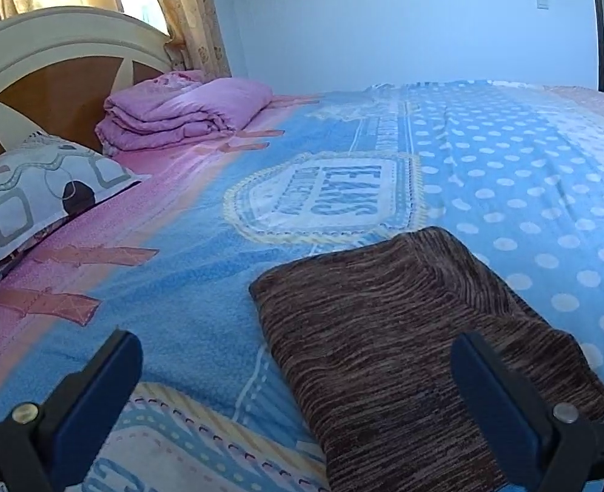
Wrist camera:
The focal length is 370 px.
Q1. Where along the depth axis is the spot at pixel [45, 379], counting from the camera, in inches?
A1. 11.1

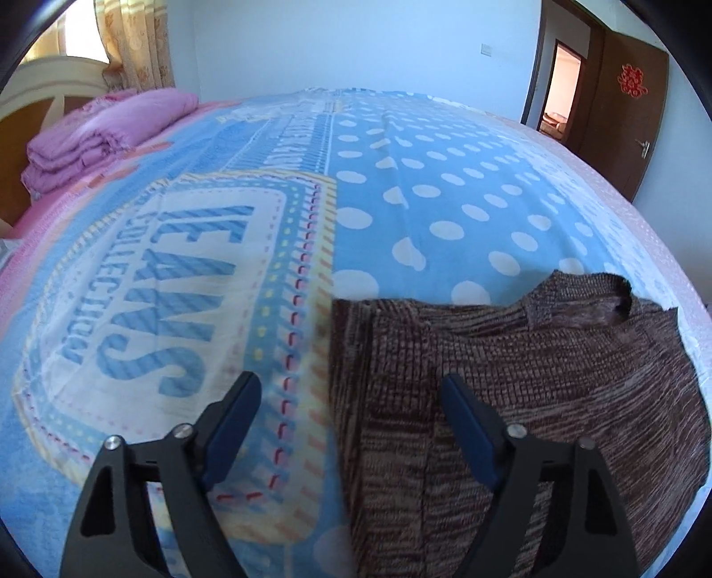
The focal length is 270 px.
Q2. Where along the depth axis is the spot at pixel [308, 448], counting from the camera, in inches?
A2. 4.2

